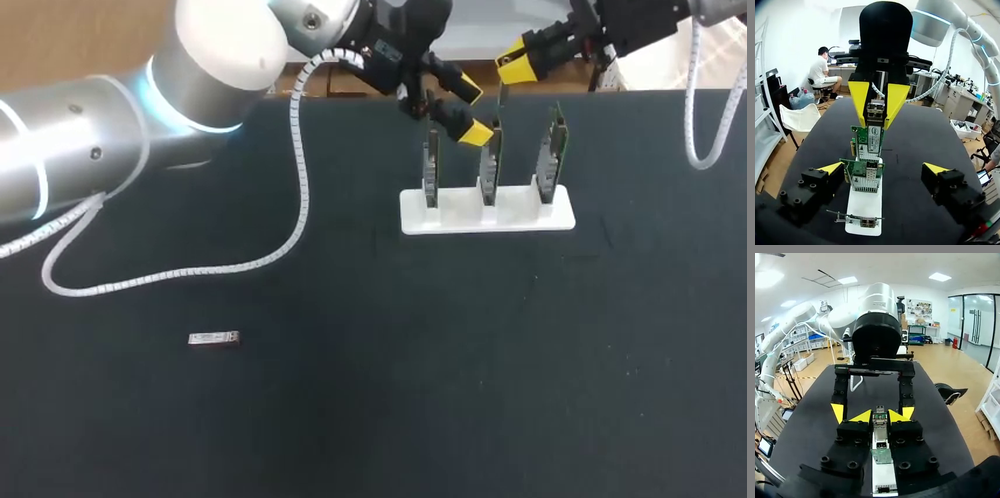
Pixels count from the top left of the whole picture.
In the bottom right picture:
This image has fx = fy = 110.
The distance between the camera and pixel column 895, row 404 comes out to 41.3 cm.
The distance between the camera and pixel column 946, row 365 comes out to 219.0 cm.
From the look of it, pixel column 802, row 326 is 375.1 cm from the camera.
The 3D distance between pixel column 858, row 446 and pixel column 920, row 339 comes to 401.0 cm.
Comparing pixel column 811, row 413 and pixel column 858, row 446, the smaller distance from the camera belongs to pixel column 858, row 446.
Pixel column 887, row 385 sits 52.7 cm from the camera.
The range from the camera to pixel column 920, row 339 is 352.1 cm.
The direct distance between pixel column 887, row 385 and pixel column 946, row 365 works out to 231.1 cm.
